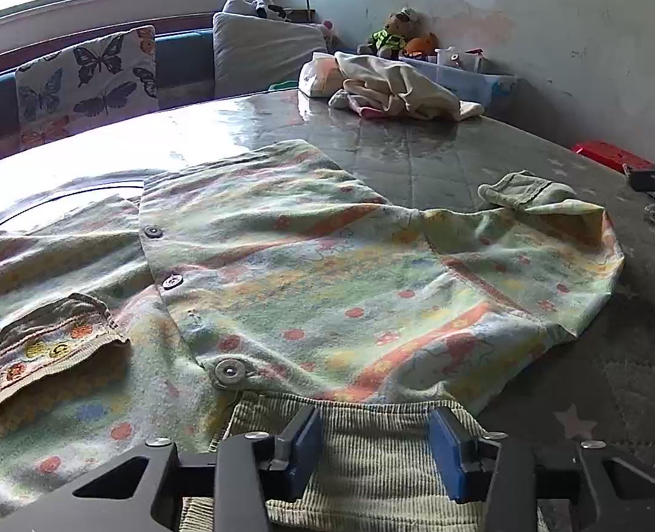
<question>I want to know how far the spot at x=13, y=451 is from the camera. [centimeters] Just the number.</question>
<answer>14.4</answer>
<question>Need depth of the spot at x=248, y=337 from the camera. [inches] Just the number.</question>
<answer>7.8</answer>
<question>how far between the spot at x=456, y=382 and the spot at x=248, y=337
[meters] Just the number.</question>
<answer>0.093</answer>
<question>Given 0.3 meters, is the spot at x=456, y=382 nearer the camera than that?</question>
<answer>Yes.</answer>
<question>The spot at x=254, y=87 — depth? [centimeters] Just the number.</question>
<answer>189.8</answer>
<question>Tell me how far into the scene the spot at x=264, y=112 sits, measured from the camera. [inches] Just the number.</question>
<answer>23.4</answer>
